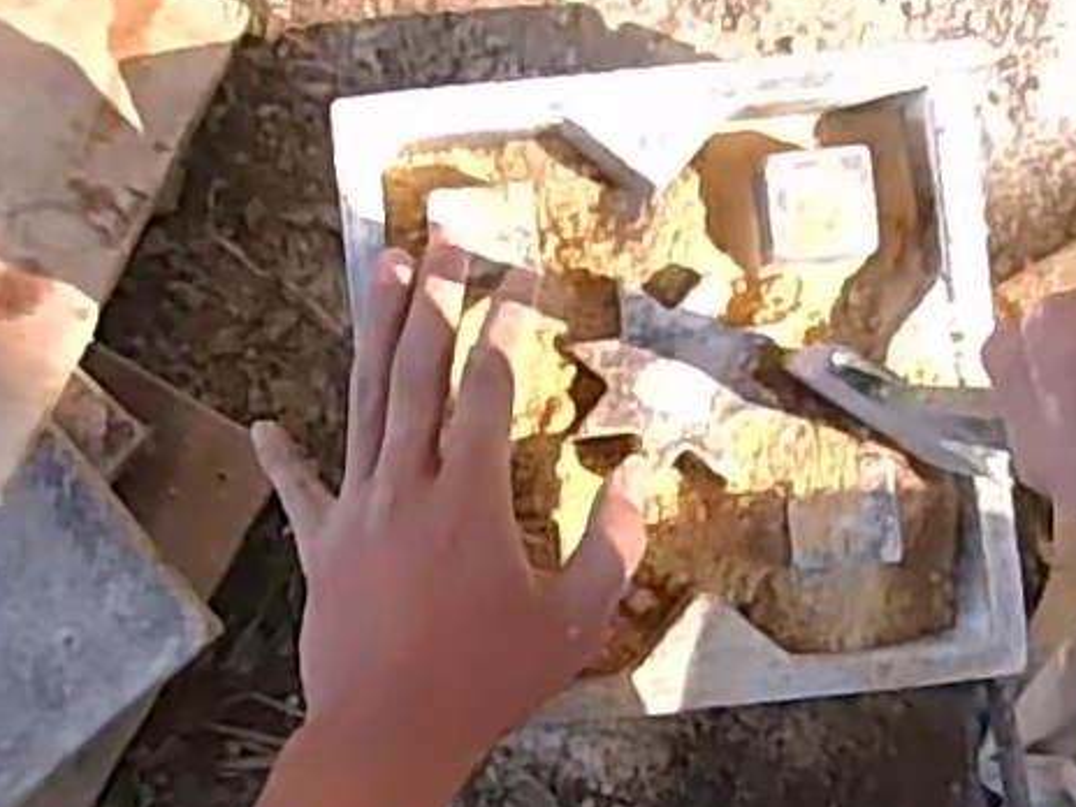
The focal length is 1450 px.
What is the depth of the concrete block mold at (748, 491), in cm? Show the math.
Edge pixels: (353, 319), (992, 319)
Actual span ≈ 23.4 cm
Span in the image = 992 − 353 = 639 px
Depth = focal length × actual span ÷ span in the image = 1450 × 23.4 ÷ 639 = 53.1 cm
